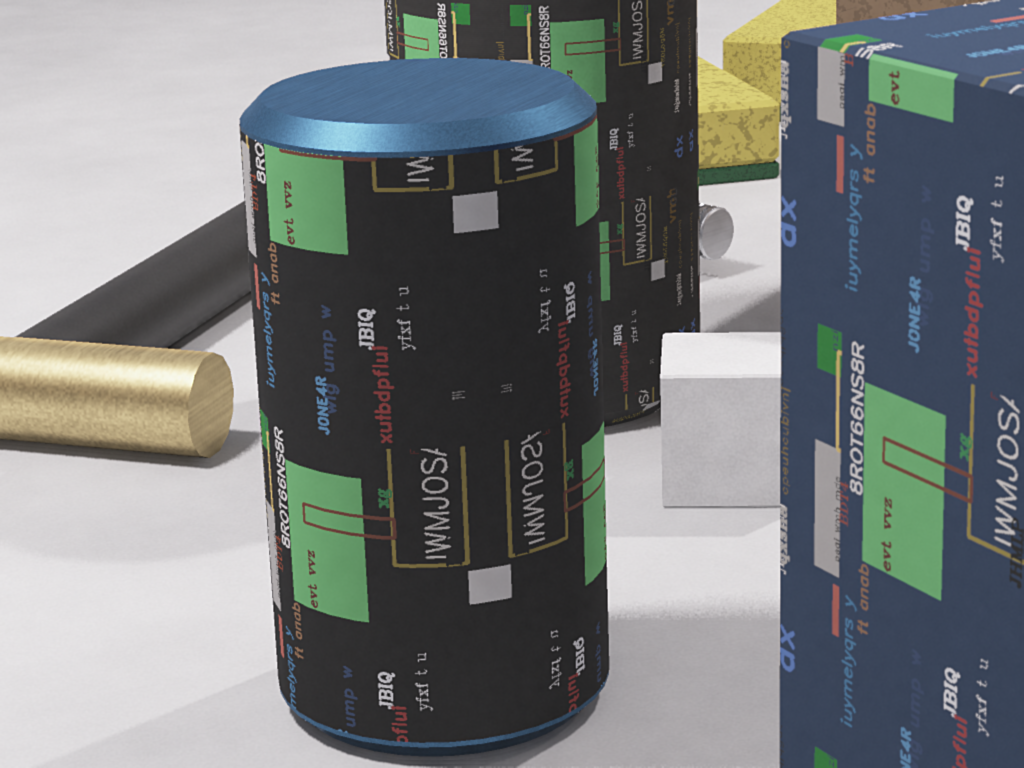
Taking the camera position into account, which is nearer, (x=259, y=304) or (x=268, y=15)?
(x=259, y=304)

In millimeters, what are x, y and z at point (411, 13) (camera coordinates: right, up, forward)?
(-25, 92, 609)

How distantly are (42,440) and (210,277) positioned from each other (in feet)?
0.335

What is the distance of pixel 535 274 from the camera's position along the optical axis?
0.438m

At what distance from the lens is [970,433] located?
0.274 metres

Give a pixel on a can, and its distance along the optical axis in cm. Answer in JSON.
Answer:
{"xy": [430, 398], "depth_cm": 43.7}

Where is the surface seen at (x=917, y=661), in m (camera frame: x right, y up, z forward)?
(0.048, -0.033, 0.290)

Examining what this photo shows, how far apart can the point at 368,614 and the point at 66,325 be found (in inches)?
8.91

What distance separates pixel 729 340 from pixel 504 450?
0.527 feet

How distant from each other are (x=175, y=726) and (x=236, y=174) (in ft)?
1.495

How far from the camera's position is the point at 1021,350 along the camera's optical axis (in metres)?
0.263

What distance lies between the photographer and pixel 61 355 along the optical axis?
2.051 ft

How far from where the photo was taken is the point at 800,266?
0.970ft

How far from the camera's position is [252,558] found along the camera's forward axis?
56.0 centimetres

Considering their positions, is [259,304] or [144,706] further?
[144,706]

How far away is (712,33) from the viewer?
3.748ft

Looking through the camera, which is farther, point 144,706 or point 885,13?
point 885,13

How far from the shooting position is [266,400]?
0.458 meters
